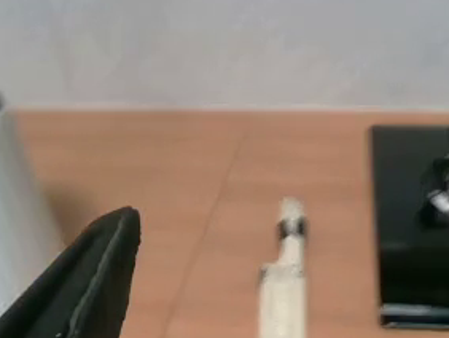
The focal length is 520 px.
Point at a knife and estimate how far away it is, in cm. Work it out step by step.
Pixel: (284, 284)
Opposite edges: (261, 298), (305, 299)
Size in the image = √((305 − 261)² + (299 − 298)²) = 44 px
Physical size ≈ 4.1 cm
Distance = focal length × physical size / size in the image = 520 × 4.1 / 44 = 48.5 cm
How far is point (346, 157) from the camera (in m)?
0.695
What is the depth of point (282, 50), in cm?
82.9
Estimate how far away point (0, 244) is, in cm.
40.3
